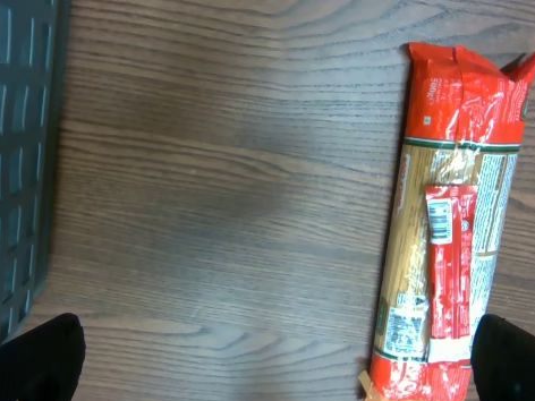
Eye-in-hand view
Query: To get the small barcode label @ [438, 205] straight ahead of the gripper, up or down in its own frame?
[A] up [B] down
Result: B
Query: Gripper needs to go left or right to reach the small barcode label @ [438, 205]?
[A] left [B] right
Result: B
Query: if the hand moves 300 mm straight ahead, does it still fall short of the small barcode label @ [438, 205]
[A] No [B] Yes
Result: A
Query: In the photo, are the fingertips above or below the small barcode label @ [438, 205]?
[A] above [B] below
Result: B
